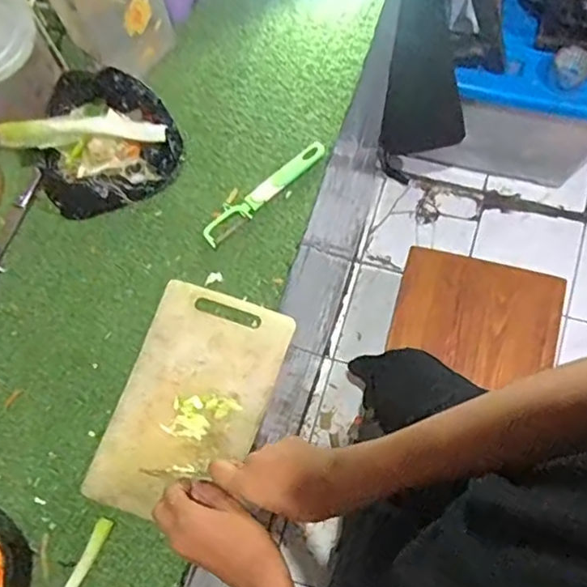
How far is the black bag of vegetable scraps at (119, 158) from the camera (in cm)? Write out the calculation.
Opposite edges: (109, 66), (109, 212)
Physical size ≈ 16.2 cm
Size in the image = 212 - 66 = 146 px
Focal length ≈ 580 px
Depth = focal length · physical size / size in the image = 580 · 16.2 / 146 = 64.4 cm
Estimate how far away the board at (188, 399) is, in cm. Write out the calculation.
Opposite edges: (237, 298), (143, 518)
Physical size ≈ 25.2 cm
Size in the image = √((237 - 143)² + (518 - 298)²) = 239 px
Depth = focal length · physical size / size in the image = 580 · 25.2 / 239 = 61.2 cm
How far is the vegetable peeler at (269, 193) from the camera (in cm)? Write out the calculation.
Opposite edges: (204, 239), (322, 142)
Physical size ≈ 17.4 cm
Size in the image = √((322 - 204)² + (239 - 142)²) = 153 px
Depth = focal length · physical size / size in the image = 580 · 17.4 / 153 = 66.0 cm
